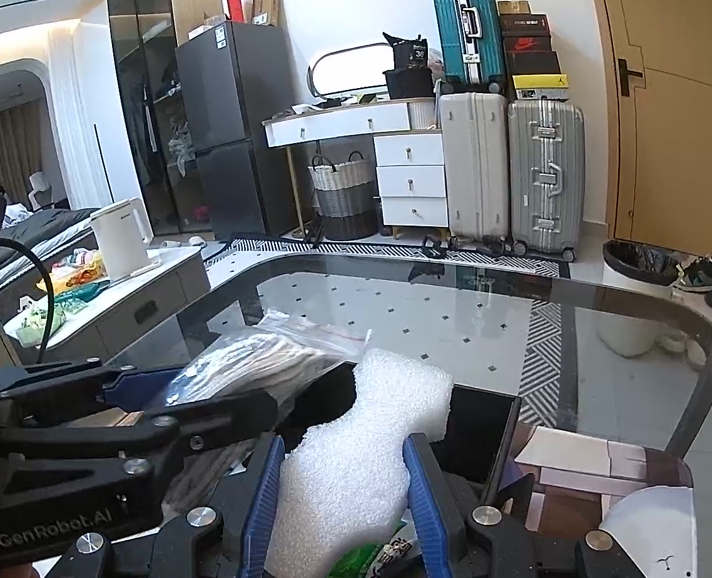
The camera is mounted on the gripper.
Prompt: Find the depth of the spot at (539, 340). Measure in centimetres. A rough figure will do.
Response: 34 cm.

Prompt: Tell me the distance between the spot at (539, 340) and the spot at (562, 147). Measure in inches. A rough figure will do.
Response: 56 in.

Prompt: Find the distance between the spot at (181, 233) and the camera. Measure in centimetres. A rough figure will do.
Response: 280 cm.

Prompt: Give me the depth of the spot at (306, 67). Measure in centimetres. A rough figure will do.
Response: 218 cm.

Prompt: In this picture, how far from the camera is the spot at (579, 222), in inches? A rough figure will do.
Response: 59 in.

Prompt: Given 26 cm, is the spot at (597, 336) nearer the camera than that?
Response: Nope.

